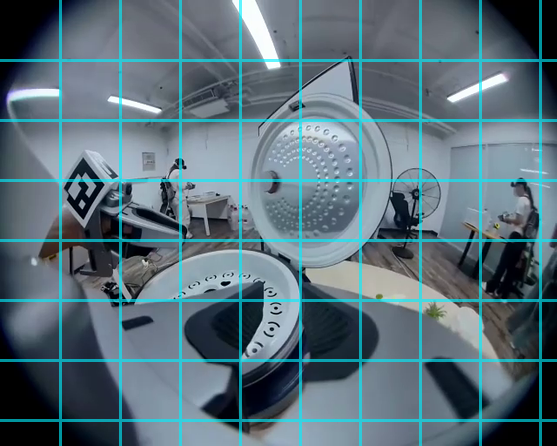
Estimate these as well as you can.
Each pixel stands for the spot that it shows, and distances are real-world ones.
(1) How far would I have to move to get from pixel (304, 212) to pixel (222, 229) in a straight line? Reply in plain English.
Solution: Straight line: 3.05 m.
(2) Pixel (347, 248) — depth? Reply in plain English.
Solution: 0.15 m or so.
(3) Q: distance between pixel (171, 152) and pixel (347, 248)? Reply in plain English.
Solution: Looks like 5.25 m.
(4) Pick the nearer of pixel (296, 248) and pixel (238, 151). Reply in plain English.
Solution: That would be pixel (296, 248).
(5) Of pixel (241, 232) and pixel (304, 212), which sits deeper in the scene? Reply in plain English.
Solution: Pixel (241, 232) is deeper.
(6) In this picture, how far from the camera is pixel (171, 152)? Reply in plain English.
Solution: Depth: 3.18 m.
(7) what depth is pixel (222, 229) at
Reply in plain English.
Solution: Roughly 2.88 m from the viewpoint.
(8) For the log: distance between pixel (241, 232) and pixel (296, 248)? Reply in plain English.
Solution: approx 2.72 m
